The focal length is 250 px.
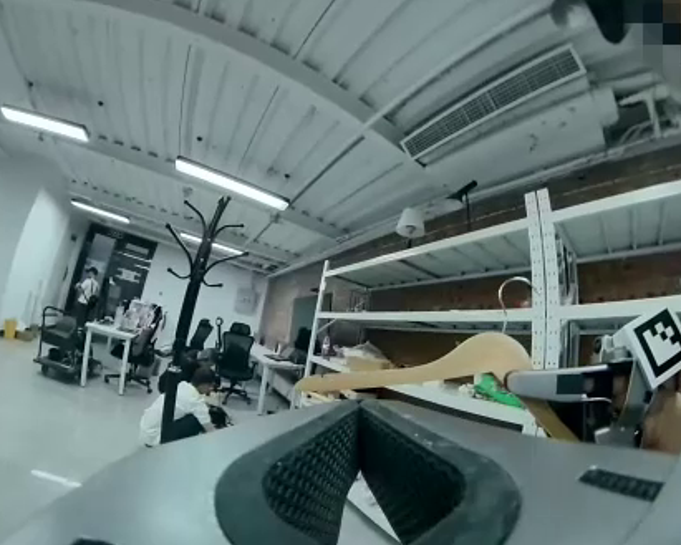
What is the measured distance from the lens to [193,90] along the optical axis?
5.493ft

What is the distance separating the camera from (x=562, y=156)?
125.8 cm

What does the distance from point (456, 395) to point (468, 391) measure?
10.5cm

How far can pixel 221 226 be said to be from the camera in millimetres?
4648

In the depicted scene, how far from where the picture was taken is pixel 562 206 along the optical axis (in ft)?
4.430

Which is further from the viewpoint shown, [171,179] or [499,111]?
[171,179]

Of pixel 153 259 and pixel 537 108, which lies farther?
pixel 153 259

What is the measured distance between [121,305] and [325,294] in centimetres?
296.5

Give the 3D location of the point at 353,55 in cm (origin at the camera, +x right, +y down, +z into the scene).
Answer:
(7.1, -138.8, 131.8)

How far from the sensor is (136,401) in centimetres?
232.7

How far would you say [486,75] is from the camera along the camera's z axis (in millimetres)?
1220

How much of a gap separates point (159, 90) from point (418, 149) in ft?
7.350

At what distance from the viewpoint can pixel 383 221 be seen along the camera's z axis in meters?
3.114

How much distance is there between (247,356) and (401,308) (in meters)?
2.619

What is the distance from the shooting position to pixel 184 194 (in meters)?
3.483

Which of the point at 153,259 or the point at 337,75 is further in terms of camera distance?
the point at 153,259

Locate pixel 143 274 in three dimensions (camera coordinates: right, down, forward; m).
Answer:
(-4.690, 0.002, 5.132)

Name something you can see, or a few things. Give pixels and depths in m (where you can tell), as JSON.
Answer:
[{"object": "coat rack", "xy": [209, 241], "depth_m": 1.012}, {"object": "hanger", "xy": [456, 356]}]
